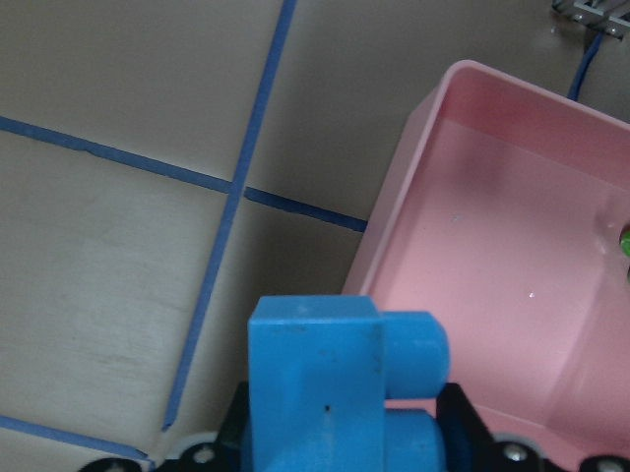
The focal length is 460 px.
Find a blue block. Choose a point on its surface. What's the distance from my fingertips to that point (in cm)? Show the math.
Where the fingertips would meet: pixel (353, 401), depth: about 16.0 cm
Blue block: pixel (315, 384), depth: about 12.2 cm
Ahead = object depth - fingertip depth = 12.2 - 16.0 = -3.8 cm
Right of the fingertips: about -1.3 cm
Down from the fingertips: about -1.8 cm
Total distance = sqrt(ahead^2 + right^2 + down^2) = sqrt((-3.8)^2 + (-1.3)^2 + (-1.8)^2) = 4.4 cm
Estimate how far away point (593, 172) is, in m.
0.380
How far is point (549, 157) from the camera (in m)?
0.381
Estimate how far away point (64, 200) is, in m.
0.363
